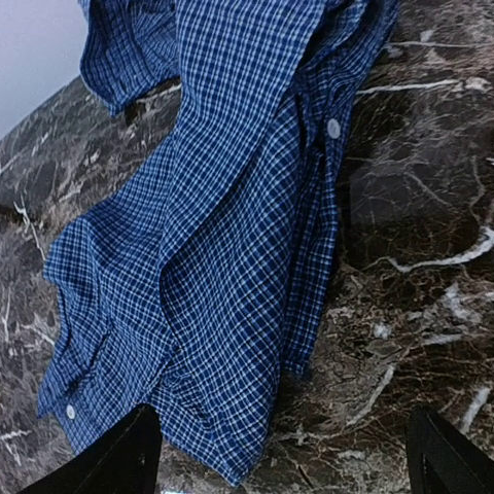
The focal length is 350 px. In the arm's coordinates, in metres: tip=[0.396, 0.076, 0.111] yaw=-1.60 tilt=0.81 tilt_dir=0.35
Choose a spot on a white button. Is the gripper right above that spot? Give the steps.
White button: pixel (332, 126)
Spot straight below the gripper: (350, 390)
Gap right in the picture: about 0.003 m
Gap up in the picture: about 0.150 m
Picture right, in the arm's axes = (cos(yaw), sin(yaw)) = (cos(-1.60), sin(-1.60)) = (-0.029, -1.000)
Picture up, in the arm's axes = (-sin(yaw), cos(yaw)) = (1.000, -0.029)
Move = gap right * picture right + gap up * picture up = 0.003 * (-0.029, -1.000) + 0.150 * (1.000, -0.029) = (0.150, -0.007) m
Target = tip + move = (0.396, 0.076) + (0.150, -0.007) = (0.546, 0.069) m
Distance to move = sqrt(0.150^2 + (-0.007)^2) = 0.150 m
Lined up (within 0.02 m)? 0.150 >= 0.02, so no
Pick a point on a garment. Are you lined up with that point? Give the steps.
Garment: pixel (191, 277)
Spot straight below the gripper: (350, 390)
Gap right in the picture: about -0.087 m
Gap up in the picture: about 0.065 m
Picture right, in the arm's axes = (cos(yaw), sin(yaw)) = (cos(-1.60), sin(-1.60)) = (-0.029, -1.000)
Picture up, in the arm's axes = (-sin(yaw), cos(yaw)) = (1.000, -0.029)
Move = gap right * picture right + gap up * picture up = -0.087 * (-0.029, -1.000) + 0.065 * (1.000, -0.029) = (0.068, 0.085) m
Target = tip + move = (0.396, 0.076) + (0.068, 0.085) = (0.464, 0.161) m
Distance to move = sqrt(0.068^2 + 0.085^2) = 0.109 m
Lined up (within 0.02 m)? 0.109 >= 0.02, so no
